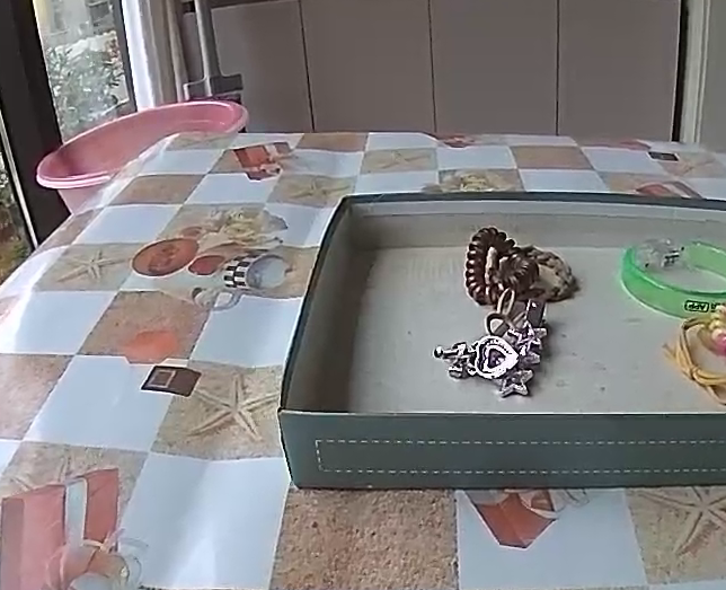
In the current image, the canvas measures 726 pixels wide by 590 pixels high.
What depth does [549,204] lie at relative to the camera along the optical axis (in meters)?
0.404

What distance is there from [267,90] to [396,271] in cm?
132.7

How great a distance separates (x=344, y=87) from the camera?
1.598m

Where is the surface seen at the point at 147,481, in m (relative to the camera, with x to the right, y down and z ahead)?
(-0.086, 0.071, 0.258)

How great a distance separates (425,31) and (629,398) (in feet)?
4.566

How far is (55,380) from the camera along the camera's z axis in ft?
1.038

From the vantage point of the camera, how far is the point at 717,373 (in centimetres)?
27.7

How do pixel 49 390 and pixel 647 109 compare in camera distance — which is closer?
pixel 49 390

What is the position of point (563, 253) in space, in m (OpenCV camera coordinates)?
(0.118, -0.027, 0.402)

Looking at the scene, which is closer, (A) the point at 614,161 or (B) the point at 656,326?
(B) the point at 656,326

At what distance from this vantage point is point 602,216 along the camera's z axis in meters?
0.401

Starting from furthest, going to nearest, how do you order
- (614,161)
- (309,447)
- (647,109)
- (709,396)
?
(647,109), (614,161), (709,396), (309,447)

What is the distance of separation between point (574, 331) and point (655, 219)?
0.123 metres

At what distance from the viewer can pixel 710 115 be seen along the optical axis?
1.401 meters

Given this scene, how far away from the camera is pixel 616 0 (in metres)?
1.411

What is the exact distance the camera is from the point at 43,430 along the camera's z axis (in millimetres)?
284

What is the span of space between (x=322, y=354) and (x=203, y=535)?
4.09 inches

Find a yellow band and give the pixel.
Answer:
(696, 359)
